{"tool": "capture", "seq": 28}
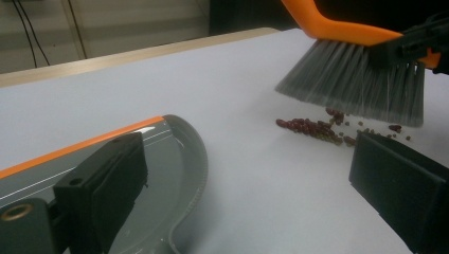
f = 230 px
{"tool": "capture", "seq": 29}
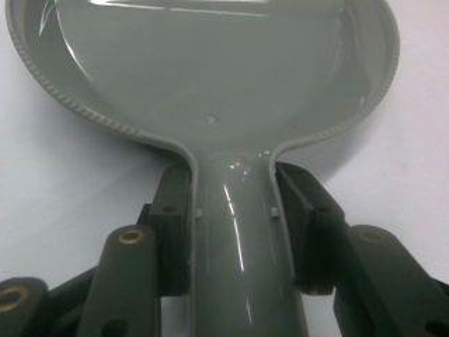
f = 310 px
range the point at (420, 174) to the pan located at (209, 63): 11.6 centimetres
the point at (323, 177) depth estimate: 14.0 centimetres
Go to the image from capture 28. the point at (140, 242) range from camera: 16.0 centimetres
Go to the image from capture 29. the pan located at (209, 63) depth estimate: 15.7 centimetres
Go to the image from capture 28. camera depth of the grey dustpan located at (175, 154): 22.9 centimetres
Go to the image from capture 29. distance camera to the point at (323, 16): 18.5 centimetres
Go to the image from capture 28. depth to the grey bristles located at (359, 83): 21.0 centimetres
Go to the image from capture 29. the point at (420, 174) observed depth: 15.0 centimetres
